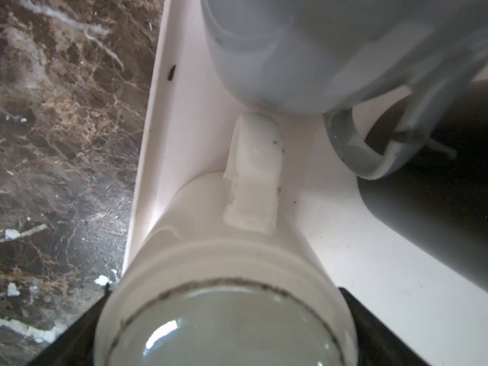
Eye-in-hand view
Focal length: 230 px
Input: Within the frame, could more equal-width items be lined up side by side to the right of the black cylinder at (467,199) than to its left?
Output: no
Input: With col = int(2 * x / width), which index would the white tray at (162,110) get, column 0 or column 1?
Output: column 0
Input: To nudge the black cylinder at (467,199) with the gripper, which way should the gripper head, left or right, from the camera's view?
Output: right
